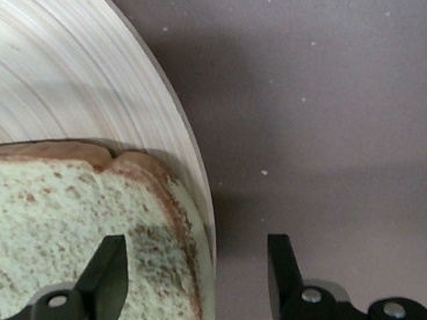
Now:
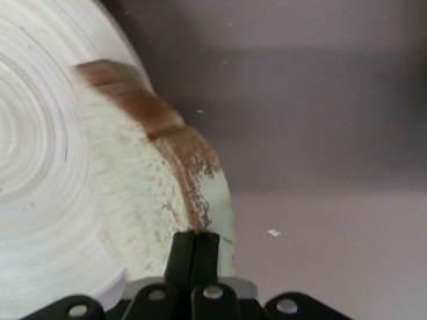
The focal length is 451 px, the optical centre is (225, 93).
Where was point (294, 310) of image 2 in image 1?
on the gripper
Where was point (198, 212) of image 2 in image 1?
moved
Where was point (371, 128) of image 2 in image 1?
out of view
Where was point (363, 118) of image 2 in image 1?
out of view
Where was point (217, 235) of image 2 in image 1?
on the gripper
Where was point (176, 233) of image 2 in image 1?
on the gripper
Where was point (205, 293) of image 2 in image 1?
on the gripper
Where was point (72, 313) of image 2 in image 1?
on the gripper
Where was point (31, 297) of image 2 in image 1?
out of view
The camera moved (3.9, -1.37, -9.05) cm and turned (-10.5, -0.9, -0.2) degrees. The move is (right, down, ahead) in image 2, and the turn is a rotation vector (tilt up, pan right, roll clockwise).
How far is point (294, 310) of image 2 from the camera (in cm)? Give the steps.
In image 1: it moves with the camera, so can't triangulate
Depth by eye: about 10.6 cm
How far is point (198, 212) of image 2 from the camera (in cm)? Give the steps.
In image 1: it moved, so can't triangulate
Depth by eye: about 15.7 cm
